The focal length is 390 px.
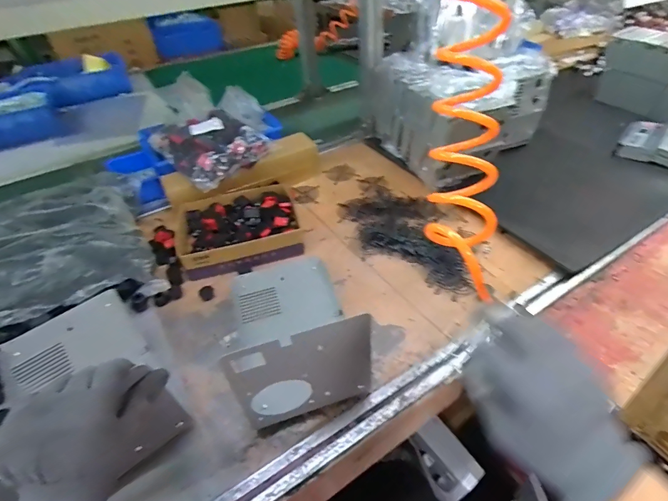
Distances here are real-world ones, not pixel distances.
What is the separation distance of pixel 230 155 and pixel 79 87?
2.615 feet

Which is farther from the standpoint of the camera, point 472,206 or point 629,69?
point 629,69

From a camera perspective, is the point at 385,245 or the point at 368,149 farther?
the point at 368,149

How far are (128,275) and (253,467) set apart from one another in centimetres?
35.6

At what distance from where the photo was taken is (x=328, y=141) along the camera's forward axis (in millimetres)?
1061

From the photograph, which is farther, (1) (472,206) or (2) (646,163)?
(2) (646,163)

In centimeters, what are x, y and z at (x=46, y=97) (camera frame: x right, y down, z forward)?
(-82.0, -43.9, 118.8)

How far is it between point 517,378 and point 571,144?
88.3 centimetres

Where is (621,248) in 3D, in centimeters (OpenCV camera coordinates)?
(52.1, -0.4, 66.2)

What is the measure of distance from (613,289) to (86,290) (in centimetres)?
83.5

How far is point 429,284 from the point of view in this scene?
653mm

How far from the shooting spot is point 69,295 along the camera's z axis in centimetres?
61.7

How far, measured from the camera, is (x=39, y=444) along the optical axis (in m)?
0.314

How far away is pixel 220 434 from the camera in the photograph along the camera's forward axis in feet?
1.639

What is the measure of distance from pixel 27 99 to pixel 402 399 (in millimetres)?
1259

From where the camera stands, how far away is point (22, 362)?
1.850 ft

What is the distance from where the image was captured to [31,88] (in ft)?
3.757

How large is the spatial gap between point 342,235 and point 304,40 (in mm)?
813

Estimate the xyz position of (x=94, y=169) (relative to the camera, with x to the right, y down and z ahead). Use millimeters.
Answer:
(-539, -184, 932)

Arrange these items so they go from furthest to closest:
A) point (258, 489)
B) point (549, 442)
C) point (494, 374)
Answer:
point (258, 489), point (494, 374), point (549, 442)

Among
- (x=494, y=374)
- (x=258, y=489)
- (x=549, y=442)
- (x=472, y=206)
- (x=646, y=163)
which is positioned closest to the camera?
(x=549, y=442)

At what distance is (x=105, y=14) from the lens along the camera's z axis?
623mm

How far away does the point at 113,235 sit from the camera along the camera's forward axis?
710 mm
